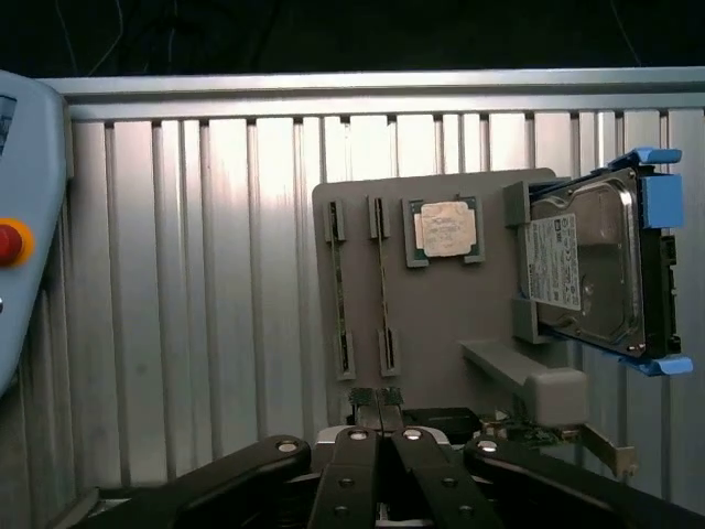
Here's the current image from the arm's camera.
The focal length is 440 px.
The hard drive near 589,265 is at a depth of 26cm.
Point 314,195 sits 36cm from the camera.
In camera coordinates, point 313,112 has a depth of 37cm.
In the real scene, point 314,195 and the hard drive near 589,265 are separated by 21cm, point to point.
The z-distance from the camera to point 279,220 is 37cm.
